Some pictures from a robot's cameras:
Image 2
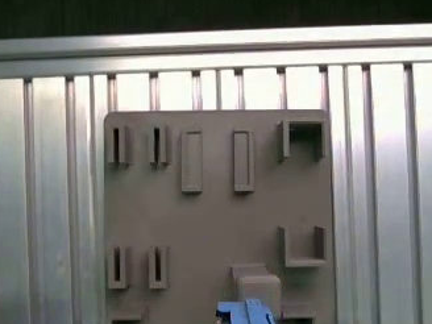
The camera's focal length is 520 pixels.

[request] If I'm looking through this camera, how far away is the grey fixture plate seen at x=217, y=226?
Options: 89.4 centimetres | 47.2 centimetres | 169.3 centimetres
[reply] 47.2 centimetres
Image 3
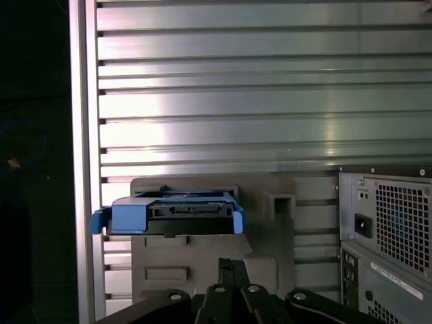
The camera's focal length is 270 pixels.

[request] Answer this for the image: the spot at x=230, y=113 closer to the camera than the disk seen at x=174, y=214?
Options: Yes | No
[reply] No
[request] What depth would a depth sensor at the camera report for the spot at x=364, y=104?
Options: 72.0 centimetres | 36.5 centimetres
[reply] 36.5 centimetres
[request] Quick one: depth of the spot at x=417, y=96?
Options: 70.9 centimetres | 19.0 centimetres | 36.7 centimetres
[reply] 36.7 centimetres
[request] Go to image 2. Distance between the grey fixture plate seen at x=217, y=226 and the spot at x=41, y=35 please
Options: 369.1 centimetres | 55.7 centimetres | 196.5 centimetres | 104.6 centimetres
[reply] 104.6 centimetres
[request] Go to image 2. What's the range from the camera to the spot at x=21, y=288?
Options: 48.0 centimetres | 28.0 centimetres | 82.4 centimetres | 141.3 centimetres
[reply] 48.0 centimetres
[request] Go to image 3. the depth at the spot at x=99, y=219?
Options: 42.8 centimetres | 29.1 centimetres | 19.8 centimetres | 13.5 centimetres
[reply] 19.8 centimetres
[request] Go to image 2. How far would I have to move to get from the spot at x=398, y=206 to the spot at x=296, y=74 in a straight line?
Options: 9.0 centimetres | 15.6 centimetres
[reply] 15.6 centimetres
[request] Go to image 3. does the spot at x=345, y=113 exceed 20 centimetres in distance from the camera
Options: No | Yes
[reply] Yes
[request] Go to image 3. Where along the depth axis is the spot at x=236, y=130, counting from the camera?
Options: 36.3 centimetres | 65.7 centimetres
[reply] 36.3 centimetres
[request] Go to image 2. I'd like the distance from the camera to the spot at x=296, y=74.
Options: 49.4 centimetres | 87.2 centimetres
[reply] 49.4 centimetres
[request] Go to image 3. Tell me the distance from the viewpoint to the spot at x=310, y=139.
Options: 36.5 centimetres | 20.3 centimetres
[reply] 36.5 centimetres
